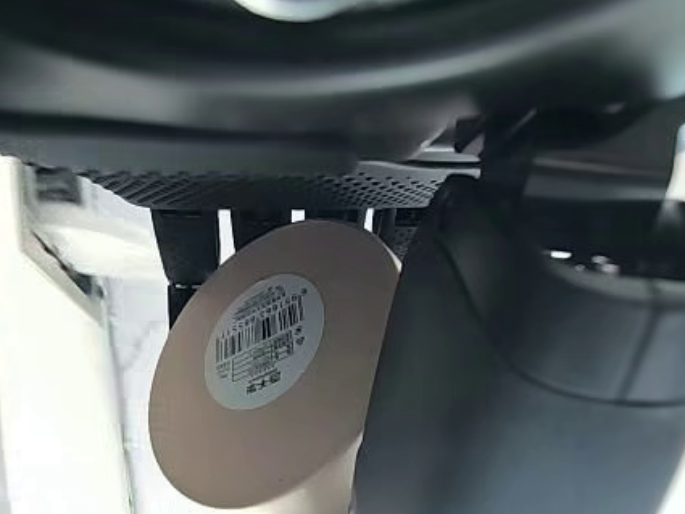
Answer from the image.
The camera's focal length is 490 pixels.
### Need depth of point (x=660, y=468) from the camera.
That's 6.2 cm.

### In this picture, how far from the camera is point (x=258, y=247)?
Roughly 13.2 cm from the viewpoint.

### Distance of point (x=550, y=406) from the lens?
5.9 cm from the camera.

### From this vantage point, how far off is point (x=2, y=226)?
Estimated at 31.1 cm.

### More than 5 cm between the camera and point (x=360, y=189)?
Yes

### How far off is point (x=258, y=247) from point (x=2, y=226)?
About 27.3 cm apart.

